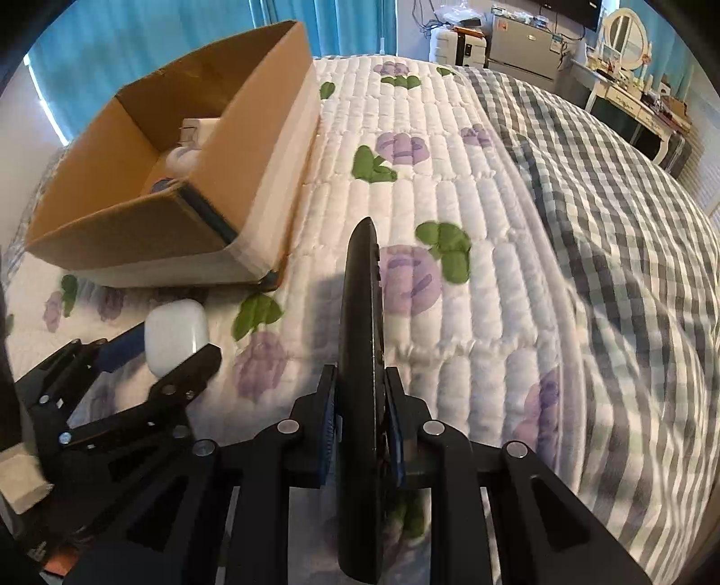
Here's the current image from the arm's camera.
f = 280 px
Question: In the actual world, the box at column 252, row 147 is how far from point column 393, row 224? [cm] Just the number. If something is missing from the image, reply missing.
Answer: 9

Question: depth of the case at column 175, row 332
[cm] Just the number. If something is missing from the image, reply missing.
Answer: 13

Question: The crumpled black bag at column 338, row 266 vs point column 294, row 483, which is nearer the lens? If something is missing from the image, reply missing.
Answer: missing

